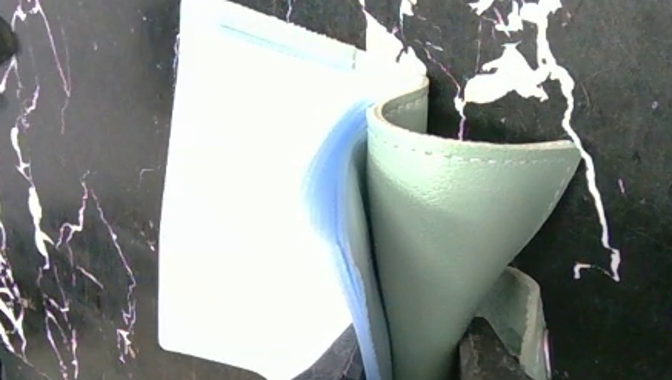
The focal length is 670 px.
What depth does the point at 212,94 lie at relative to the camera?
0.639 ft

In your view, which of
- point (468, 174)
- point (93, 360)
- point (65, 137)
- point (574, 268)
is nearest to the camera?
point (468, 174)

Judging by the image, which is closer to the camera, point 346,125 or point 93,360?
point 346,125

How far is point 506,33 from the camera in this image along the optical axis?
0.442 feet

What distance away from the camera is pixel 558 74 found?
0.129m

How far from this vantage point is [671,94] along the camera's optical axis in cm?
11.5

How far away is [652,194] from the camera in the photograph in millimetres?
121

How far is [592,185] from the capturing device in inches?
5.08

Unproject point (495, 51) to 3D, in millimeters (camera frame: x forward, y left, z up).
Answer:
(137, -33, 29)

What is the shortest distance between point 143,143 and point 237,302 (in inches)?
2.36

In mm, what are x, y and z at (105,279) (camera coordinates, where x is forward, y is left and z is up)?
(266, 85, -34)

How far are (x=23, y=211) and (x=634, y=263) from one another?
0.814 feet

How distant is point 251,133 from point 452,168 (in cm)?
8.4

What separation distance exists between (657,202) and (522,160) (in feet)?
0.097

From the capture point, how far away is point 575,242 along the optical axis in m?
0.135

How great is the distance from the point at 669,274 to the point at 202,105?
0.437 feet

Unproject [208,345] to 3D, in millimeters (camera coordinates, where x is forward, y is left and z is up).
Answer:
(230, 42, -52)

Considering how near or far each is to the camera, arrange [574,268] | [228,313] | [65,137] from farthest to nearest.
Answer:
[65,137] > [228,313] > [574,268]

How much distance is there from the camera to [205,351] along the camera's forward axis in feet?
0.765

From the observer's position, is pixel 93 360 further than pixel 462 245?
Yes

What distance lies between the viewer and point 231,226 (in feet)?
0.660

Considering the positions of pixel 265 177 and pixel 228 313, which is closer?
pixel 265 177

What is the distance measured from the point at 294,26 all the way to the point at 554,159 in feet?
0.255
